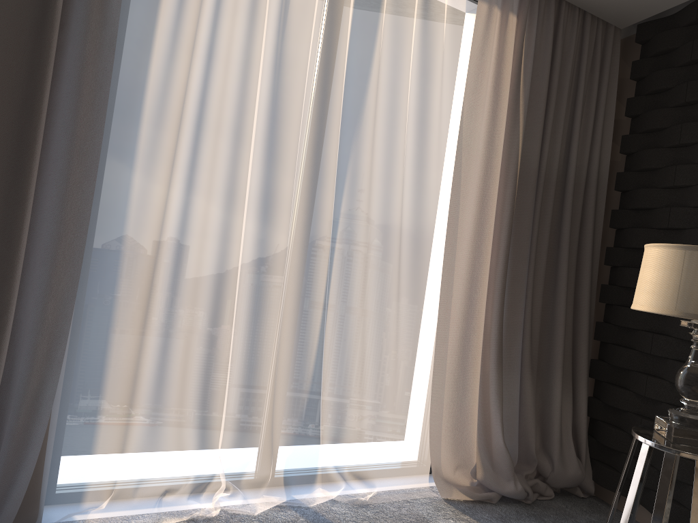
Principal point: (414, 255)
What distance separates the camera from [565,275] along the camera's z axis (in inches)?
119

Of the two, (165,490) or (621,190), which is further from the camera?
(621,190)

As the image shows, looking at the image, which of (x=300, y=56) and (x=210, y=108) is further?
(x=300, y=56)

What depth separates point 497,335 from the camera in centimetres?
280

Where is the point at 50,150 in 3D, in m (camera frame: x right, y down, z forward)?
(-1.16, -0.33, 1.90)

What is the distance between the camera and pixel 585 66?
3127 millimetres

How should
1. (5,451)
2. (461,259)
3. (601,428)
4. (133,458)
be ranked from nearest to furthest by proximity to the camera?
(5,451), (133,458), (461,259), (601,428)

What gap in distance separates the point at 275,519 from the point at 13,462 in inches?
36.5

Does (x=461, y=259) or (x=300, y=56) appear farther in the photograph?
(x=461, y=259)

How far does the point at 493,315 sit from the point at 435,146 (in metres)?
0.83

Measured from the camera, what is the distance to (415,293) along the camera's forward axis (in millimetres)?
2748

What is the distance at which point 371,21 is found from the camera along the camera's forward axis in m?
2.51

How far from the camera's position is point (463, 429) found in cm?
281

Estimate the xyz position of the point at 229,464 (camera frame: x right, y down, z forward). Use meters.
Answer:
(-0.73, 0.82, 2.36)

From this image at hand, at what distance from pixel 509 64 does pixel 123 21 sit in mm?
1665

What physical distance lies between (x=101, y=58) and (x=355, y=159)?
0.99 metres

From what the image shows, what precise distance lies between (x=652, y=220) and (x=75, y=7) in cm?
255

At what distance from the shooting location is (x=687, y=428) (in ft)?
6.33

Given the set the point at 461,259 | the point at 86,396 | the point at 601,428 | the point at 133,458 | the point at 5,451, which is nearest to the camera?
the point at 5,451

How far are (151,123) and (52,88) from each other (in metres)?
0.31

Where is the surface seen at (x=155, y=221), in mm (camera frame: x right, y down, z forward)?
(-901, -118, 2084)

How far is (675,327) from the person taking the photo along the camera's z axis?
271 centimetres

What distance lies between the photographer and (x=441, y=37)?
268cm
